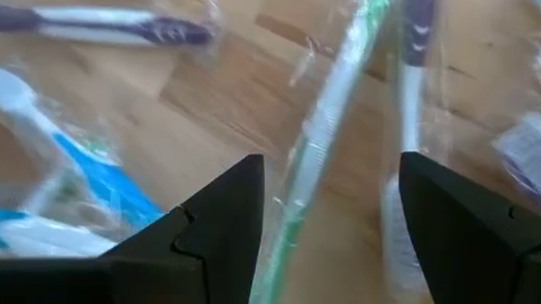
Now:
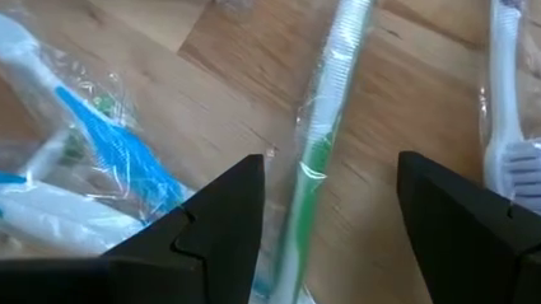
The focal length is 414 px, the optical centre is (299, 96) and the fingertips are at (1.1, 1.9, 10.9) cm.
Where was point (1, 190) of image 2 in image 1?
[6, 225]
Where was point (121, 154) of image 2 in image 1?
[111, 190]
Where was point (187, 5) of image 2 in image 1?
[164, 57]
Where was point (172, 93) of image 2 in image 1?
[153, 134]
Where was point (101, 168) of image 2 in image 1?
[92, 203]
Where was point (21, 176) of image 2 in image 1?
[21, 212]
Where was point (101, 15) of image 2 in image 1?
[88, 66]
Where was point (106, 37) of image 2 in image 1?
[94, 86]
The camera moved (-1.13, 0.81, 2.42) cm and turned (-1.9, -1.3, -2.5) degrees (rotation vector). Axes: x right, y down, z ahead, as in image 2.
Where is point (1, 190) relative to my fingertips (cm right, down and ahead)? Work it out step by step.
Same point in image 1: (6, 225)
Lens distortion: small
With the camera's turn undone = (6, 225) rotated by (1.9, 1.3, 2.5) degrees = (18, 196)
Disparity in x = 18 - 1 = 17 px
Pixels from centre = 18 - 299 = -281 px
Depth = (focal length · move right - pixels from centre · move ahead) / disparity = (414 · (-1.13) - (-281) · 2.42) / 17 = (-467.82 - (-680.02)) / 17 = 212.2 / 17 = 12.5 cm
Right of the camera = (x - centre x) · depth / focal length = (1 - 299) · 12.5 / 414 = -9.0 cm
Down from the camera = (y - centre y) · depth / focal length = (190 - 96) · 12.5 / 414 = 2.8 cm
Offset = (right, down, depth) - fingertips = (-9.0, 2.8, 12.5) - (1.1, 1.9, 10.9) = (-10.1, 0.9, 1.6) cm
Would the fingertips close on that exact spot? no
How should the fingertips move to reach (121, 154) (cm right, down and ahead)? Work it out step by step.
Same point in image 1: (111, 190)
Lens distortion: small
With the camera's turn undone = (111, 190) rotated by (1.9, 1.3, 2.5) degrees = (120, 167)
Disparity in y = 167 - 154 = 13 px
Pixels from centre = 167 - 96 = 71 px
Depth = (focal length · move down - pixels from centre · move ahead) / disparity = (414 · 0.81 - 71 · 2.42) / 13 = (335.34 - 171.82) / 13 = 163.52 / 13 = 12.6 cm
Right of the camera = (x - centre x) · depth / focal length = (121 - 299) · 12.6 / 414 = -5.4 cm
Down from the camera = (y - centre y) · depth / focal length = (154 - 96) · 12.6 / 414 = 1.8 cm
Offset = (right, down, depth) - fingertips = (-5.4, 1.8, 12.6) - (1.1, 1.9, 10.9) = (-6.5, -0.1, 1.7) cm
Would the fingertips close on that exact spot? no
